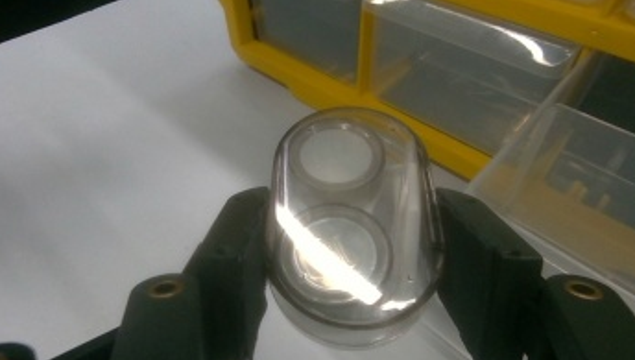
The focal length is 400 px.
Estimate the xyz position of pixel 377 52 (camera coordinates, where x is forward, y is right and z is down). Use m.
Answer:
(0.262, 0.039, -0.083)

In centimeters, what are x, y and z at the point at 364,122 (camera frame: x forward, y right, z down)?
(9.1, 1.1, -1.3)

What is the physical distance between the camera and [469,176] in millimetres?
250

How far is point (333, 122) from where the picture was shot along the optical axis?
3.64 inches

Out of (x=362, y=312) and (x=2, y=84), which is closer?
(x=362, y=312)

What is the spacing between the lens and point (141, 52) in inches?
15.02

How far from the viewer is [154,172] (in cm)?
27.7

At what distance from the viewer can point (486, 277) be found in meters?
0.07

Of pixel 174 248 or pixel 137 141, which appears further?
pixel 137 141

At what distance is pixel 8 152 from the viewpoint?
29.4 cm

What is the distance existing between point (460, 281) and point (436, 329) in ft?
0.45

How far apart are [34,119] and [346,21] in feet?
0.85

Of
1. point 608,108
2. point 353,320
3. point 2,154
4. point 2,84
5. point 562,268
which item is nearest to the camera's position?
point 353,320

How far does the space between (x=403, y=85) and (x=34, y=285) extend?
25.0 centimetres

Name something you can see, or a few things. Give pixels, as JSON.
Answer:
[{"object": "clear oval cap", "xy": [349, 222]}]

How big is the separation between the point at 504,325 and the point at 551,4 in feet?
0.52

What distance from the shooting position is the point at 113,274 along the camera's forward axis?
22.4 cm

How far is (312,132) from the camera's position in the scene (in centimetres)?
9.2
